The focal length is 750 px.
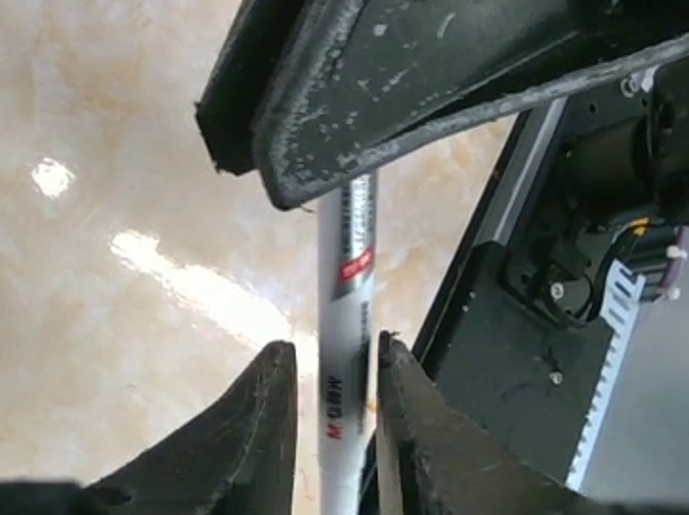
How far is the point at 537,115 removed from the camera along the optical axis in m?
0.491

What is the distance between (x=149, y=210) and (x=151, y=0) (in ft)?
0.346

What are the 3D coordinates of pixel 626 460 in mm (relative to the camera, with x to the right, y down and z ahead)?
(184, 132, 486)

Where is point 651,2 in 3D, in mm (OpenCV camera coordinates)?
(52, -43, 127)

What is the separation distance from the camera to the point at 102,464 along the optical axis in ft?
1.049

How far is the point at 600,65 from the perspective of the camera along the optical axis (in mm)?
124

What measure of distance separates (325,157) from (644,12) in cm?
6.3

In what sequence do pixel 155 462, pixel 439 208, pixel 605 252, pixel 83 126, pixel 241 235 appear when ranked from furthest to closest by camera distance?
pixel 605 252 → pixel 439 208 → pixel 241 235 → pixel 83 126 → pixel 155 462

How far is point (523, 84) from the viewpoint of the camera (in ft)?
0.403

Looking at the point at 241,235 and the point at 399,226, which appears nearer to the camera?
the point at 241,235

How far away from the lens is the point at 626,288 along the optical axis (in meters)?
0.514

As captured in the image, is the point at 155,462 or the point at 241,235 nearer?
the point at 155,462

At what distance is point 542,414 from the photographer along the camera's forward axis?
0.451 m

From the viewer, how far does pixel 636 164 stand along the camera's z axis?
43.3 cm

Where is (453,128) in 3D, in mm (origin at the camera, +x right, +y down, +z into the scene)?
(18, -21, 122)

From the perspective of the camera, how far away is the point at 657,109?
405 mm

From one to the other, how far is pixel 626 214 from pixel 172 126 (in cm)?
27.4

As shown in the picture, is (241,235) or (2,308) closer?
(2,308)

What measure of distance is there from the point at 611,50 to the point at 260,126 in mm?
62

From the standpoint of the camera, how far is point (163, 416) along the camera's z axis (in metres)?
0.337

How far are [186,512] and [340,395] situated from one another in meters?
0.074

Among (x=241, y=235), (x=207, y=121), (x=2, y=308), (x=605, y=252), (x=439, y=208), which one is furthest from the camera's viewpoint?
(x=605, y=252)

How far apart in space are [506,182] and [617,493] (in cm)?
21.1
